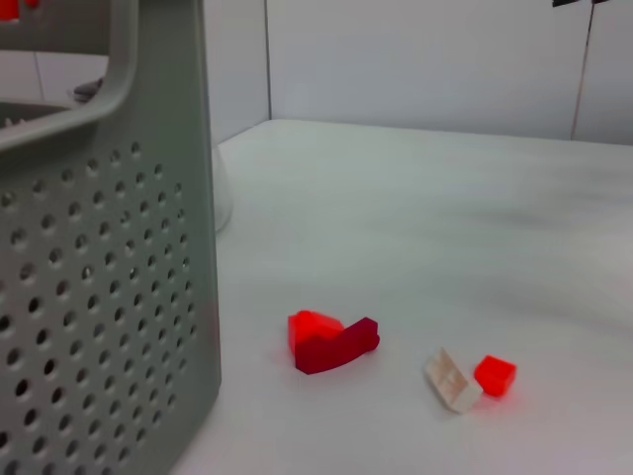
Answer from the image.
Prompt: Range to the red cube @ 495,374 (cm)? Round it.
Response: 29 cm

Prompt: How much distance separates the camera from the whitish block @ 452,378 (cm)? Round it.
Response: 29 cm

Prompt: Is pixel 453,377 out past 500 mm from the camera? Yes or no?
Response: no

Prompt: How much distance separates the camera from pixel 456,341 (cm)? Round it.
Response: 34 cm

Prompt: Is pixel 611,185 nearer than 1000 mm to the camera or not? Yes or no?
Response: yes

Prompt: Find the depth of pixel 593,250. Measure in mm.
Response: 445 mm

